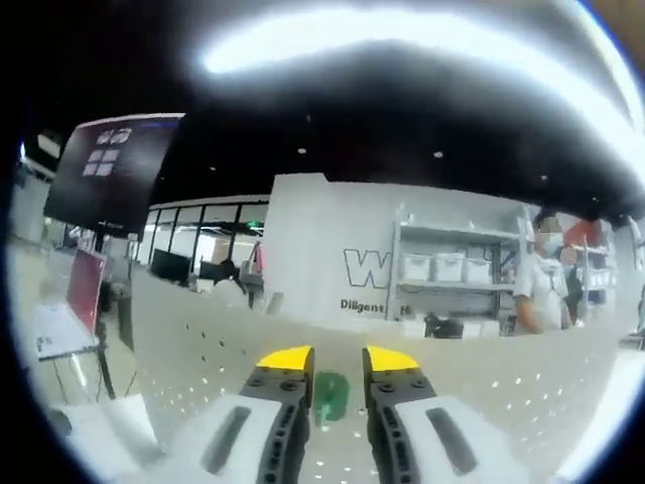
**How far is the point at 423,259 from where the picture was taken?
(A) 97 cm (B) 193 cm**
(B)

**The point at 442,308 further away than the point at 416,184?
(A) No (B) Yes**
(A)

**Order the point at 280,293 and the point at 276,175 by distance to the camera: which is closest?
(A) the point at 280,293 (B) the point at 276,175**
(A)

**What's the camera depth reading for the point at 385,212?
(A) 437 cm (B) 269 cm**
(B)

